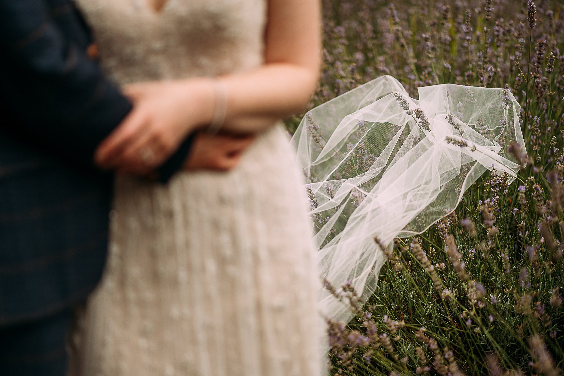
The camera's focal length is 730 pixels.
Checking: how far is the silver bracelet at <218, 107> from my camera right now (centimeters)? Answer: 83.8 centimeters.
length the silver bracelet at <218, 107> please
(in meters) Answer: 0.063 meters.
